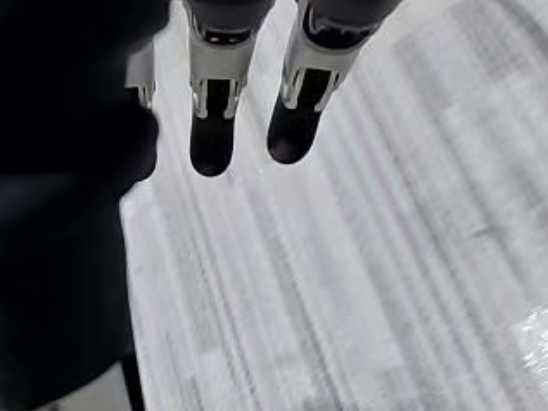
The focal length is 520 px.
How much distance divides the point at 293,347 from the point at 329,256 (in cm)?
12.1

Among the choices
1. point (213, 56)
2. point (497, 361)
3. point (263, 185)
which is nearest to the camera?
point (213, 56)

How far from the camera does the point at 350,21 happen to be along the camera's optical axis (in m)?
0.12

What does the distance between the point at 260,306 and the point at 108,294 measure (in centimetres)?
62.8

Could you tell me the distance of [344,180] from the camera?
0.69 metres

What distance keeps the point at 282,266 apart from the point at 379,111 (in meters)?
0.23

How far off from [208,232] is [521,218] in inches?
15.02

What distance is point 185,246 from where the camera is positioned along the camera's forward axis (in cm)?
76.8

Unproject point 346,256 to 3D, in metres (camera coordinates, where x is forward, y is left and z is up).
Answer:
(0.655, -0.086, -0.062)

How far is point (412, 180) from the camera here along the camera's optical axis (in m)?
0.66

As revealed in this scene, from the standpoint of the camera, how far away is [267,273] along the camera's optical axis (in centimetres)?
69.2

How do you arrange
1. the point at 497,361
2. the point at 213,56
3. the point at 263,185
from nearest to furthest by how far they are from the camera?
1. the point at 213,56
2. the point at 497,361
3. the point at 263,185

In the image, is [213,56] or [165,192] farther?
[165,192]

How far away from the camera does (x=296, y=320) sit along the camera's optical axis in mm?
654

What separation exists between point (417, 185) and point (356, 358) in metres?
0.21

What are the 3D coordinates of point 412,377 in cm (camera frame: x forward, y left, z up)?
(57.5, -14.4, -18.3)

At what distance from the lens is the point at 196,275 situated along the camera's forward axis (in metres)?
0.75

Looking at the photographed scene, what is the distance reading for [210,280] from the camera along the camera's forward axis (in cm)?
73.1

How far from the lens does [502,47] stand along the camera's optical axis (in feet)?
2.20

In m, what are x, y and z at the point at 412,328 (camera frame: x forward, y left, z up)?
(0.592, -0.147, -0.135)

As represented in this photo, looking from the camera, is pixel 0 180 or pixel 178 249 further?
pixel 178 249

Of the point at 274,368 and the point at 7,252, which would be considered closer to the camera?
the point at 7,252

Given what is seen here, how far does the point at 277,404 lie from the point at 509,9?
21.18 inches
